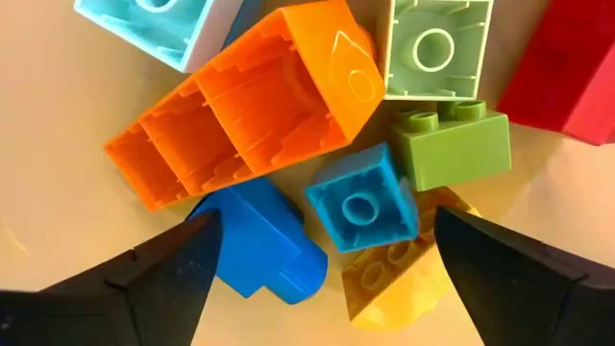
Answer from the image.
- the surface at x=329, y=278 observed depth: 0.16 metres
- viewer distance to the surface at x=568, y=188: 0.14 metres
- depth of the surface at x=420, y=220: 0.12 metres
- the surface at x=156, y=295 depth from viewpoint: 0.07 metres
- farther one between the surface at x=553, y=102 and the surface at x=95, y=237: the surface at x=95, y=237
